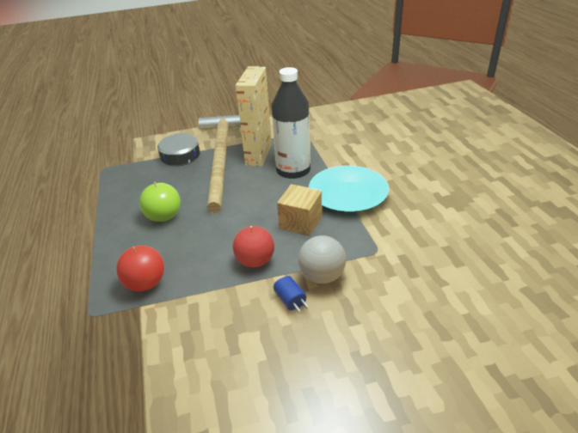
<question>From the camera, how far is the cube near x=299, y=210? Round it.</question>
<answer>30 in</answer>
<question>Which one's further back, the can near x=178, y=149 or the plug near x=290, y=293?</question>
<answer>the can</answer>
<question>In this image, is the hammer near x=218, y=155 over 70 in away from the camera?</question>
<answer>no</answer>
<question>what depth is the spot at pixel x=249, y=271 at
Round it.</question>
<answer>29 in</answer>
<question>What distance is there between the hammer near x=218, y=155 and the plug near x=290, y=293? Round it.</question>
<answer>16 in</answer>
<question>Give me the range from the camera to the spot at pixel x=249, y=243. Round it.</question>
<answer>28 in</answer>
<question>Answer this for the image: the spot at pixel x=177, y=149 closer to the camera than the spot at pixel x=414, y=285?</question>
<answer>no</answer>
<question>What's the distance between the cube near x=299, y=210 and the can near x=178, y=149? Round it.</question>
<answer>13 in</answer>
